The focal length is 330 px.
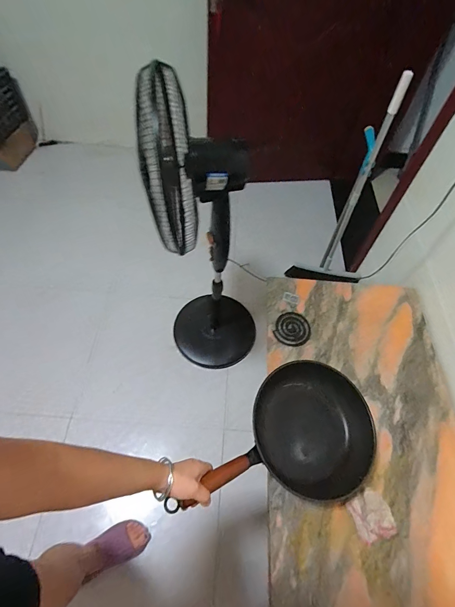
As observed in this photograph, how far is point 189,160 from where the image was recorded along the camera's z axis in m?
0.766

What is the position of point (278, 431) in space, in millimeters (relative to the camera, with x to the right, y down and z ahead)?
(125, 313, 806)

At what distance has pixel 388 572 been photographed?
69.0 cm

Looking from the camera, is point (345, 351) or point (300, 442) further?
point (345, 351)

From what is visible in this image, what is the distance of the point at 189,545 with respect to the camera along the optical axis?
1.122 meters

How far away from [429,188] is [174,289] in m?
1.146

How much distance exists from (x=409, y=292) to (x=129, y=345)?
3.752ft

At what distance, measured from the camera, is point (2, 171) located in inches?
85.05

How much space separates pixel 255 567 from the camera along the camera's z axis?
3.513ft

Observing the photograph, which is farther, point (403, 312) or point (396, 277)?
point (396, 277)

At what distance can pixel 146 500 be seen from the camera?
1193mm

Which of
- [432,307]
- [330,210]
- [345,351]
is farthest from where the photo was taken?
[330,210]

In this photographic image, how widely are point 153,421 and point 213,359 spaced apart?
354 millimetres

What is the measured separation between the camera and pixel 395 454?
0.821m

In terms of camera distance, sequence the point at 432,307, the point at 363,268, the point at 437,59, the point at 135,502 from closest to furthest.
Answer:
the point at 432,307
the point at 135,502
the point at 363,268
the point at 437,59

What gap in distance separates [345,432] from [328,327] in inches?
13.17

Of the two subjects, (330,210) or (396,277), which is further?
(330,210)

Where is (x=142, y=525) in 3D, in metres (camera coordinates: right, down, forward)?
(-0.296, 0.771, 1.149)

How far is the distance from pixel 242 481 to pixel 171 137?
1099 mm

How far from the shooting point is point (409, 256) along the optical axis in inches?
43.40

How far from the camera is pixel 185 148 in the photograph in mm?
730

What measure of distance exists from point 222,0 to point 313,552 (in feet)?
5.869

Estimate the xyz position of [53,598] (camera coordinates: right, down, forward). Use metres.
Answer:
(-0.342, 0.582, 0.652)
